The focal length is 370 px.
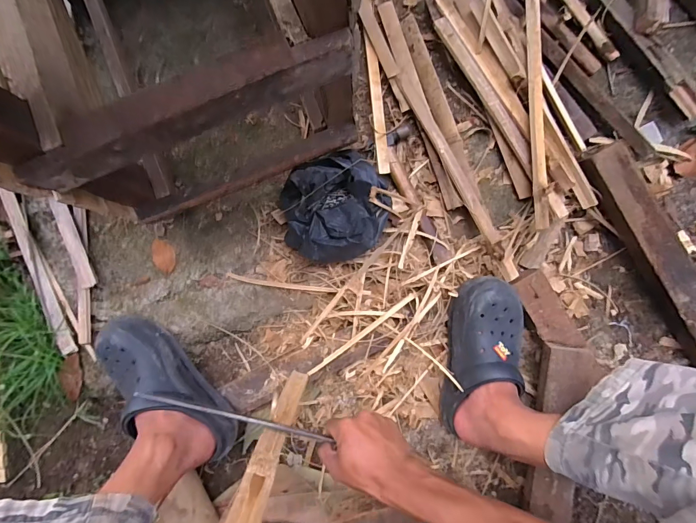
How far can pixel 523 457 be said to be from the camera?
499mm

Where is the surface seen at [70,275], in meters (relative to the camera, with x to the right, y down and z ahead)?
(-0.485, 0.024, 0.641)

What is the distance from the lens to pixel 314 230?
1.875 feet

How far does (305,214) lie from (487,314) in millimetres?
330

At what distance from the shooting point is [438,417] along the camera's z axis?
0.649 metres

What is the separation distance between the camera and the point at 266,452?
40.0 centimetres

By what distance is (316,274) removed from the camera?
0.615 meters

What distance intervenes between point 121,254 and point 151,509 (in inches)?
15.83

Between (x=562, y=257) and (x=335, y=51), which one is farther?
(x=562, y=257)

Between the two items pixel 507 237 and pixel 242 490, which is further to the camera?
pixel 507 237

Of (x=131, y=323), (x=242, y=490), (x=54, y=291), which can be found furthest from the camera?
(x=54, y=291)

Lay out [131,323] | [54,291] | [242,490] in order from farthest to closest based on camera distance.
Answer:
[54,291] > [131,323] > [242,490]

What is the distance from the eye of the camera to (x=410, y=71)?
637 mm

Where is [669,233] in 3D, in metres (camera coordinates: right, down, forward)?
(0.508, -0.044, 0.581)

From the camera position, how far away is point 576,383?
0.573 m

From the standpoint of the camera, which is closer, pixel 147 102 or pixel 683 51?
pixel 147 102

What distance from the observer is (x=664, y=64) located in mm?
588

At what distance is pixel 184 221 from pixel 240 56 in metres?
0.365

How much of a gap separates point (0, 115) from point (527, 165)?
669 millimetres

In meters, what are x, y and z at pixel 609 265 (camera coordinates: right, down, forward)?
(0.467, 0.007, 0.657)

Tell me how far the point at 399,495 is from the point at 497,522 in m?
0.102

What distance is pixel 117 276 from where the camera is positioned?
64.3cm

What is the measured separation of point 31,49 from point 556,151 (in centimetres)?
69.7
